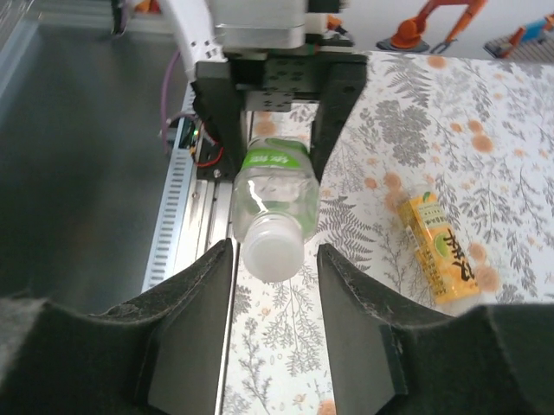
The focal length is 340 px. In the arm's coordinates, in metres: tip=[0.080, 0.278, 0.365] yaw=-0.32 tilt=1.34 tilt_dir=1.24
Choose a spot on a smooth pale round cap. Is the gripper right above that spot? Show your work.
Smooth pale round cap: pixel (272, 248)
Where the gripper would land: (271, 270)
Offset right in the image ~ 0.000 m
Offset up in the image ~ 0.009 m
Image right, in the arm's axes = (cos(yaw), sin(yaw)) = (cos(-0.32), sin(-0.32)) = (0.949, -0.315)
Image up, in the arm's axes = (-sin(yaw), cos(yaw)) = (0.315, 0.949)
Move = offset right * image right + offset up * image up = 0.000 * (0.949, -0.315) + 0.009 * (0.315, 0.949) = (0.003, 0.009) m
Target = tip + move = (0.080, 0.278) + (0.003, 0.009) = (0.083, 0.287) m
Distance to move = sqrt(0.003**2 + 0.009**2) = 0.009 m
Lined up (within 0.02 m)? 0.009 < 0.02, so yes
